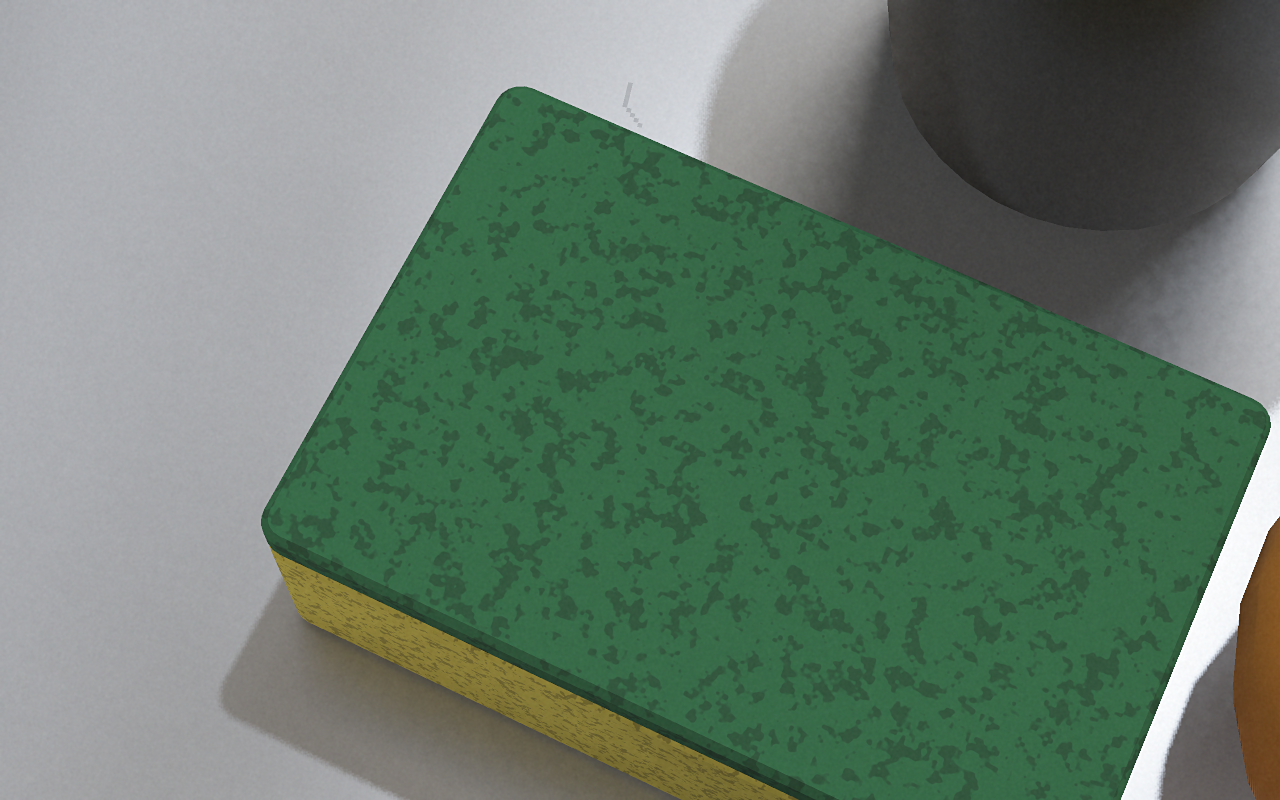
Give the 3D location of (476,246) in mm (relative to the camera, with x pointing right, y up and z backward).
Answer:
(-21, 20, -308)

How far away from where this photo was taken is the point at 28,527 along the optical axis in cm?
33.3

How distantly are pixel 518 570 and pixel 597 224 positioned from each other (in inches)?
1.91

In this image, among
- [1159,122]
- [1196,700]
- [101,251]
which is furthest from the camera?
[101,251]

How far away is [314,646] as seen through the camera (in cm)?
32.7

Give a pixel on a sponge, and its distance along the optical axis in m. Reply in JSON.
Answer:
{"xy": [755, 489], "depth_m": 0.296}

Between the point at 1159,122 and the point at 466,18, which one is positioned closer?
the point at 1159,122

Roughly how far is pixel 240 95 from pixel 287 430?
0.182ft

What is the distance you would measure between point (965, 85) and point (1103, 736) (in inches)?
3.64

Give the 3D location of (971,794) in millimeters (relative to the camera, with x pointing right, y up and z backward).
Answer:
(40, -47, -283)

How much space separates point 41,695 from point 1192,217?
0.594 ft

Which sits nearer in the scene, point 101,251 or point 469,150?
point 469,150

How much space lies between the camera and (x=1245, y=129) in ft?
1.022

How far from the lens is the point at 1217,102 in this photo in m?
0.298

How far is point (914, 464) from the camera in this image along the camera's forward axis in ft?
0.977

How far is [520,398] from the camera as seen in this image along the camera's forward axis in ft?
0.986

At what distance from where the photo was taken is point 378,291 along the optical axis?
1.139 ft

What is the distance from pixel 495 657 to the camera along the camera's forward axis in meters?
0.296
